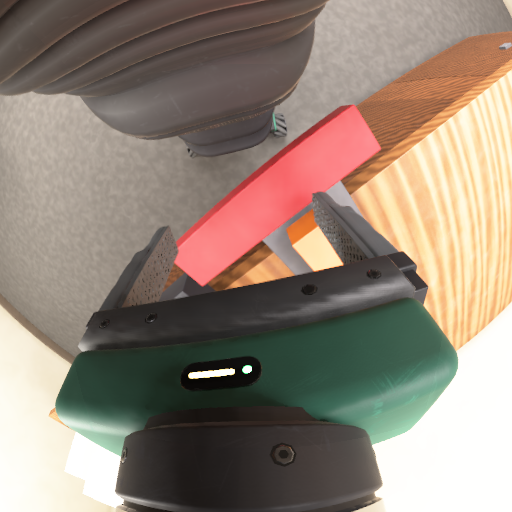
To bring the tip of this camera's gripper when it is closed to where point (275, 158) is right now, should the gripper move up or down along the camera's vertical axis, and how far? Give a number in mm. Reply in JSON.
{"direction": "up", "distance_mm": 56}

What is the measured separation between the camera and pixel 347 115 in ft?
0.540

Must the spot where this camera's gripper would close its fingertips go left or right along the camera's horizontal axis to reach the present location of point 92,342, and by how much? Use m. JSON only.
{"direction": "left", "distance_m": 0.044}

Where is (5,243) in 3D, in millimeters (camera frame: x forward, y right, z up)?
(1275, -2091, 104)

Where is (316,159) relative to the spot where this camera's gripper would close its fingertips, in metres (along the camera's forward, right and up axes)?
(-0.001, 0.059, 0.053)

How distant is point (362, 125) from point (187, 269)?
204 millimetres

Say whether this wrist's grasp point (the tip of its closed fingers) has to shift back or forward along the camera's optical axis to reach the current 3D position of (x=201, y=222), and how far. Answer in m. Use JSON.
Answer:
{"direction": "forward", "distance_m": 0.032}

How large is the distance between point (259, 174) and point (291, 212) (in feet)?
0.140

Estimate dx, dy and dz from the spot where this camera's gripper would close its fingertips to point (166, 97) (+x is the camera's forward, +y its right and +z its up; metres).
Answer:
(0.038, -0.090, 0.152)

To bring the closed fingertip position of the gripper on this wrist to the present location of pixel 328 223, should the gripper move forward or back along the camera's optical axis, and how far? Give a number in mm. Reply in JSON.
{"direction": "back", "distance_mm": 37}

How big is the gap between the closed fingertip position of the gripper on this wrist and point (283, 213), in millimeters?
42

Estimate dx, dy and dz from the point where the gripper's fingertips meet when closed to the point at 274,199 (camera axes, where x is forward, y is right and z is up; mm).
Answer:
(16, 26, 22)

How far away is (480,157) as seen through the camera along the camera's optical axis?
0.347 metres

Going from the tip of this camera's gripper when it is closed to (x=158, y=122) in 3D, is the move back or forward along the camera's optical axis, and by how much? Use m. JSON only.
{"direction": "forward", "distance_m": 0.065}

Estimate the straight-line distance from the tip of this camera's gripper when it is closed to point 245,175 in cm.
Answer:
110.7

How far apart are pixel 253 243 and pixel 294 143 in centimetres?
9.5

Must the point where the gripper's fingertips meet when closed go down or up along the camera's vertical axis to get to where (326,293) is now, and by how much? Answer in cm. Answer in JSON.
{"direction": "down", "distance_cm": 3.6}

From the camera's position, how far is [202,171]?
119.3cm

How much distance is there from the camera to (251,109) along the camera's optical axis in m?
0.262

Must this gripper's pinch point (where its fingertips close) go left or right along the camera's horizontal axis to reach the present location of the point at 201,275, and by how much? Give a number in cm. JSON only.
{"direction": "left", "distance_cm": 4.2}
